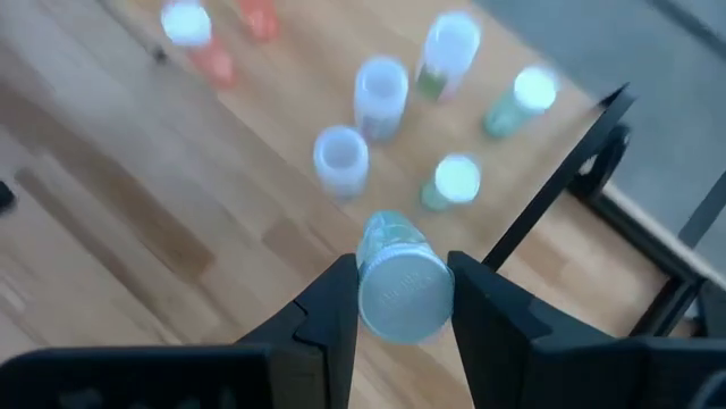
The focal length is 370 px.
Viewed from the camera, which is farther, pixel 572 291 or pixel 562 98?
pixel 572 291

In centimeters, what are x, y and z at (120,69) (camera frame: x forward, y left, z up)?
(42.2, 28.9, 15.8)

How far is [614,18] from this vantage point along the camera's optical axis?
1.336 metres

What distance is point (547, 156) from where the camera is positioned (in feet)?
0.906

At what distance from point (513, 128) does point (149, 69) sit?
407 millimetres

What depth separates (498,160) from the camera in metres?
0.274

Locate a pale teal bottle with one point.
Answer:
(386, 232)

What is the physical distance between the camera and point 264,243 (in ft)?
1.315

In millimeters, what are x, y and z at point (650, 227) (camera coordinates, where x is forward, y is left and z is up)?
(412, -317, -25)

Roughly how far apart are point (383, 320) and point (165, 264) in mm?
373

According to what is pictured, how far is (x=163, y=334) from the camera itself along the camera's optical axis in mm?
382

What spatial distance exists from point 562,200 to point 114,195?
50.6cm

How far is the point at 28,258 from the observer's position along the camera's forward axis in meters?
0.387

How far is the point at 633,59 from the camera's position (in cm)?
131.0

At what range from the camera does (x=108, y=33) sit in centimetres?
42.7

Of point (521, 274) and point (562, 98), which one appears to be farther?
point (521, 274)

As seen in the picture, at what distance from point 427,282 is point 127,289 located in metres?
0.406

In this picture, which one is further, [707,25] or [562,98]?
[707,25]
